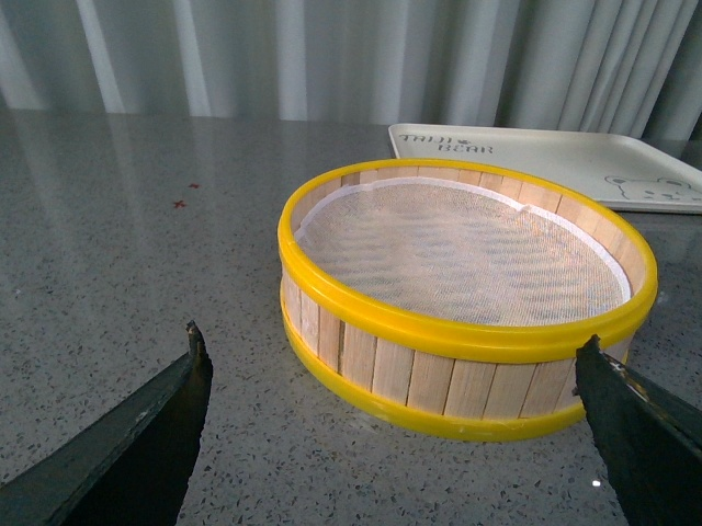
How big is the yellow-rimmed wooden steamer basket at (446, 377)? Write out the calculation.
Actual size ~ 17.2 cm
Edges: (282, 264), (633, 334)
Apparent size = sqrt((633 - 282)**2 + (334 - 264)**2) = 358 px
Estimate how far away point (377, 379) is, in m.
0.205
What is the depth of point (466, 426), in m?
0.201
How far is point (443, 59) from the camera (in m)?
0.680
